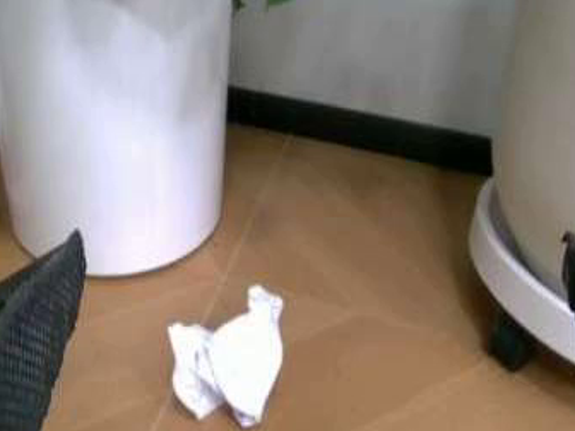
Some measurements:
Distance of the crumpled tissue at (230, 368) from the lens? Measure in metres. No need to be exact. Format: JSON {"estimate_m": 0.61}
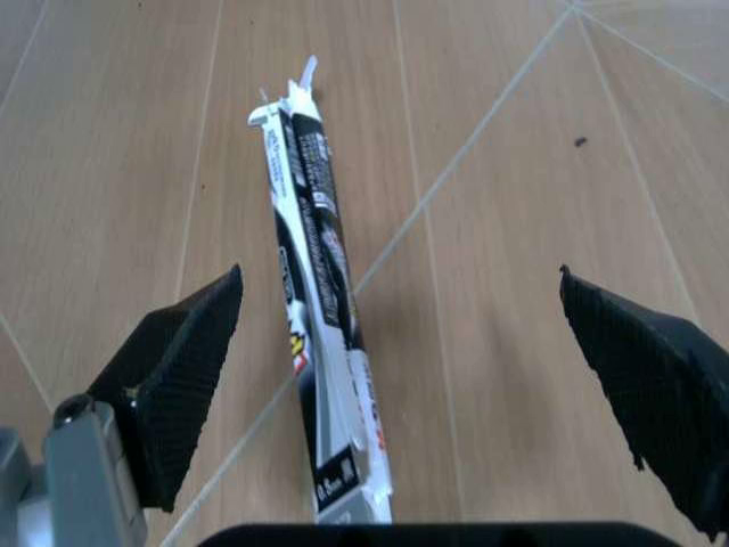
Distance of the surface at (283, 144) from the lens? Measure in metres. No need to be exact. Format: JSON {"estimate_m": 0.21}
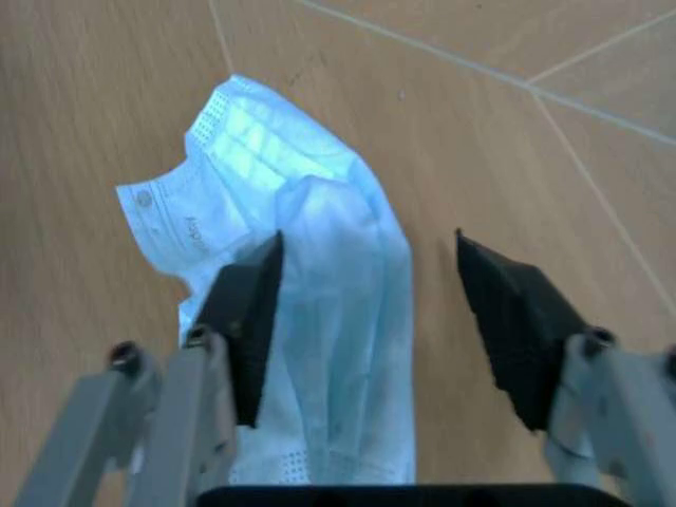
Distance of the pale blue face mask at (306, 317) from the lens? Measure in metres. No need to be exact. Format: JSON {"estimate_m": 0.13}
